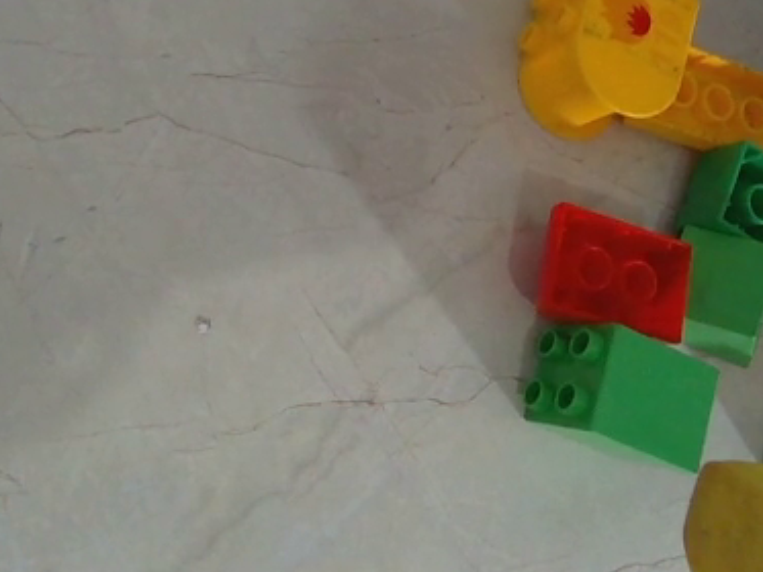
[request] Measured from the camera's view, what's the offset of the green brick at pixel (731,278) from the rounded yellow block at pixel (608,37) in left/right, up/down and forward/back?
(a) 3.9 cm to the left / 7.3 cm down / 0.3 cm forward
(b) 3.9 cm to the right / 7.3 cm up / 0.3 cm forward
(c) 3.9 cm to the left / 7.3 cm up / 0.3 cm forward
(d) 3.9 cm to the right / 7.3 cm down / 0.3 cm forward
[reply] d
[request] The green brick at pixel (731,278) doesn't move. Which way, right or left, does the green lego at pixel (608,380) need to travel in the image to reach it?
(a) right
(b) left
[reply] a
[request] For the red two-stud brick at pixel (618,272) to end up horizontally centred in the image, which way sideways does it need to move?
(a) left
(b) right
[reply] a
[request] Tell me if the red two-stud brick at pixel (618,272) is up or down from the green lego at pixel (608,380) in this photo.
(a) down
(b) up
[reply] b
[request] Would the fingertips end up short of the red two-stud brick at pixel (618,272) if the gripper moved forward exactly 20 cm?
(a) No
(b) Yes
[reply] a
